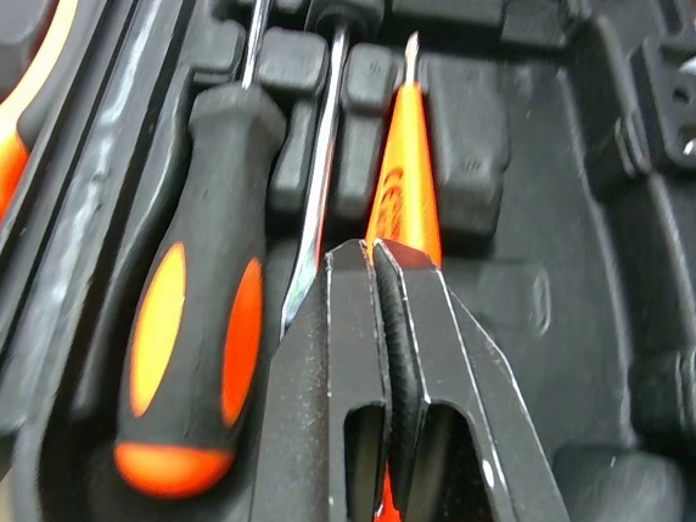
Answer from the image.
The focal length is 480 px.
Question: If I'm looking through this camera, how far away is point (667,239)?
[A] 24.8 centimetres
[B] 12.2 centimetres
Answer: B

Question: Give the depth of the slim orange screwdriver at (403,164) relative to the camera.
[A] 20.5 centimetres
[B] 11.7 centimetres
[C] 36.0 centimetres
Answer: B

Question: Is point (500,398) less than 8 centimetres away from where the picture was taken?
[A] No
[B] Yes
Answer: B

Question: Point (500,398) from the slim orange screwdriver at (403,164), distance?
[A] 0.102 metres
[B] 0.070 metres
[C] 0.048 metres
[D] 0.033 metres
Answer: B

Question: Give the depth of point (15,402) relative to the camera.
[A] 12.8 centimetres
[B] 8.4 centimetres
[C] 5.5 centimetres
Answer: B

